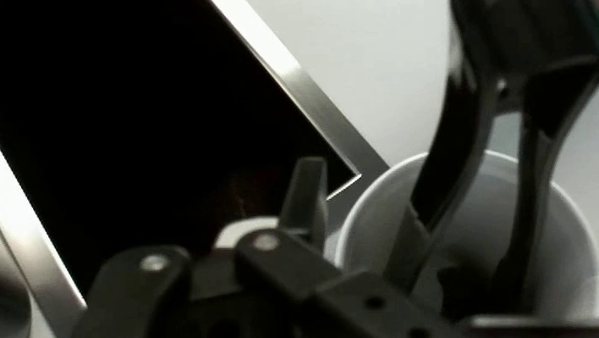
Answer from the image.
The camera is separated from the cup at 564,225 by 21 cm.
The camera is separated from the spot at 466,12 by 10 cm.
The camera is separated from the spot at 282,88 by 38 cm.
